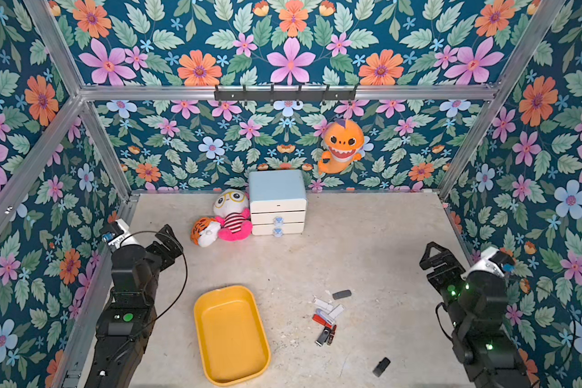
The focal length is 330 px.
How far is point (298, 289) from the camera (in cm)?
98.4
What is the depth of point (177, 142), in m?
1.107
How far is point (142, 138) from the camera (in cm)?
109.1
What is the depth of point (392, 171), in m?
1.205
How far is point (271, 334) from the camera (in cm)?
89.7
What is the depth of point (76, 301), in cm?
97.4
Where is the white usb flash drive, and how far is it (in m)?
(319, 304), 0.947 m
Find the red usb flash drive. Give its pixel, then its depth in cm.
(318, 318), 91.9 cm
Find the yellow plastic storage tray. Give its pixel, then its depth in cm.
(234, 347), 88.0 cm
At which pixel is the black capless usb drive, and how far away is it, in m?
(378, 370), 0.832 m
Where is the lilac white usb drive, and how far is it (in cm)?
(339, 309), 94.3 cm
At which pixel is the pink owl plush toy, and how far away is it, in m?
(232, 208), 1.085 m
